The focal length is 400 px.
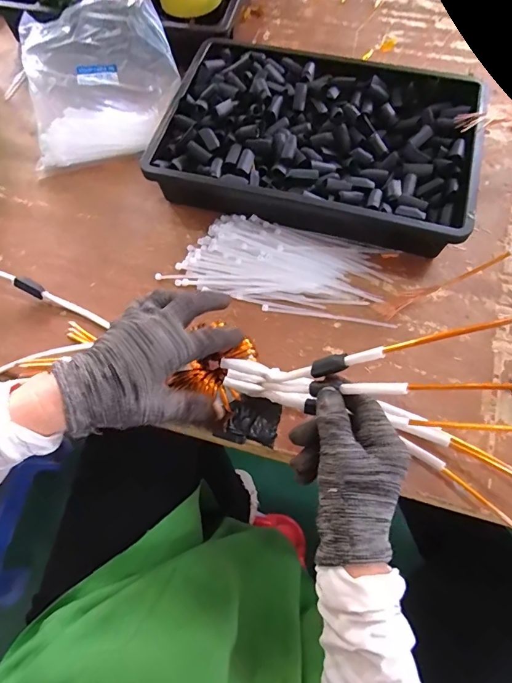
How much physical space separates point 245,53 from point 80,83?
22.2 cm

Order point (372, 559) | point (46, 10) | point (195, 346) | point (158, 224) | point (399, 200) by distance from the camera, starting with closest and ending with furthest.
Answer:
point (372, 559)
point (195, 346)
point (399, 200)
point (158, 224)
point (46, 10)

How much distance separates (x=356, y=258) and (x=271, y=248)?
101mm

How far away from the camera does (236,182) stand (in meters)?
0.445

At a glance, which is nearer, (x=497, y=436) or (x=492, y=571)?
(x=497, y=436)

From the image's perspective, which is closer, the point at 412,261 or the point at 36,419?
the point at 36,419

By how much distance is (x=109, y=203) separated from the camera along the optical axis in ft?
1.717

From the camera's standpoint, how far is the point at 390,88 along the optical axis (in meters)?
0.517

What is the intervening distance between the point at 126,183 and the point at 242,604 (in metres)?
0.542

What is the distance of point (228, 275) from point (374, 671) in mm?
368

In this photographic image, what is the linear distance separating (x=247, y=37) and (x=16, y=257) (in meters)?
0.492

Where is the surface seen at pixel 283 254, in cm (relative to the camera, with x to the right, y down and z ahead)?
(3.2, -10.1, 46.2)

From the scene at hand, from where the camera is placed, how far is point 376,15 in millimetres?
642

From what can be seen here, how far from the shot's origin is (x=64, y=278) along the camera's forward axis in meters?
0.479

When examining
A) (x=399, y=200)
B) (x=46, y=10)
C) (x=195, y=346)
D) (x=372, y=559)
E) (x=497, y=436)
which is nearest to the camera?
(x=372, y=559)

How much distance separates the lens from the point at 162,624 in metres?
0.411

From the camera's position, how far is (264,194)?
44.4 centimetres

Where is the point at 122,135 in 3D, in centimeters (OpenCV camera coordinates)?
(-18.1, -27.8, 53.9)

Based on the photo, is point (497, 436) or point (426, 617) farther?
point (426, 617)

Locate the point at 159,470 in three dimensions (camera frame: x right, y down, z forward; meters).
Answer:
(-0.131, 0.175, 0.544)

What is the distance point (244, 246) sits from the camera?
466mm

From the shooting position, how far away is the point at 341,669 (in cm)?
27.0

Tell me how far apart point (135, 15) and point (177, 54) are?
68 millimetres
